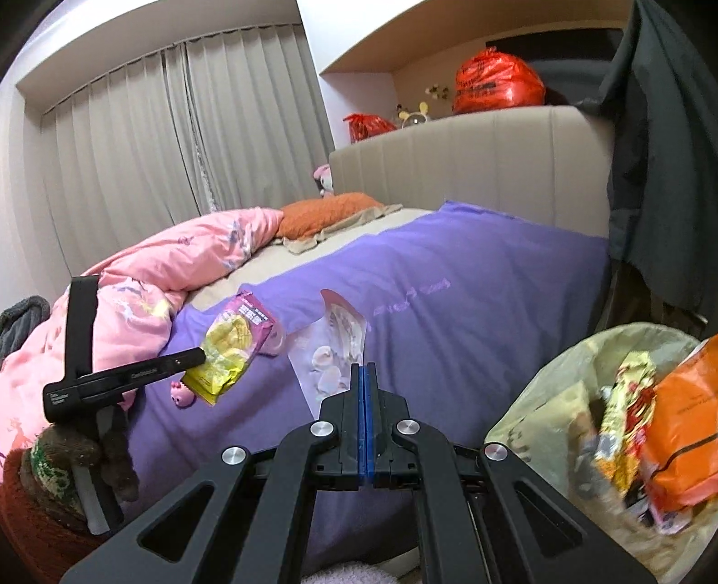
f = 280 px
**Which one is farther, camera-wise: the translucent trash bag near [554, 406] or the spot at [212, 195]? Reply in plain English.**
My answer is the spot at [212, 195].

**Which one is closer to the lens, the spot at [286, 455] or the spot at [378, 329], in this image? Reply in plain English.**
The spot at [286, 455], it seems.

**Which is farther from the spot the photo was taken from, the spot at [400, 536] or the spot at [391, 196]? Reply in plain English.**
That would be the spot at [391, 196].

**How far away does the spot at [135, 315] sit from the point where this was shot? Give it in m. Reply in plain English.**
Depth: 0.438 m.

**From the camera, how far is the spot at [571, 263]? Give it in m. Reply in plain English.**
0.397 m, roughly.

